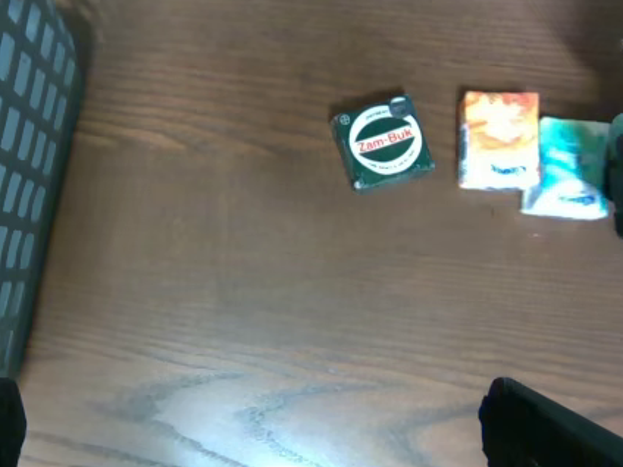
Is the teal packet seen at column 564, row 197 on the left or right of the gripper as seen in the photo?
right

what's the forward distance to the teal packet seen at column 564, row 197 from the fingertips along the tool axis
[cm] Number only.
26.3

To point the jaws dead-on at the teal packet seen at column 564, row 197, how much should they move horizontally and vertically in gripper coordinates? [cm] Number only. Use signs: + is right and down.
(23.9, 5.7)

